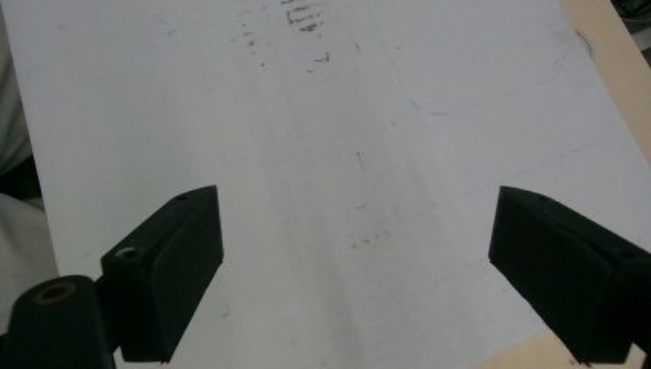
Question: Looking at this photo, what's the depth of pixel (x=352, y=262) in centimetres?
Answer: 25.9

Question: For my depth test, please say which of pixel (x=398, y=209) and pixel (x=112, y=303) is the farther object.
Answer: pixel (x=398, y=209)

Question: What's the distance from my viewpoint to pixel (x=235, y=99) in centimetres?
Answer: 27.8

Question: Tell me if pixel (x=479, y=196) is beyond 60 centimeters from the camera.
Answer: Nope.

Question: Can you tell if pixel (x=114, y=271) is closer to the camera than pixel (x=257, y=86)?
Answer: Yep.

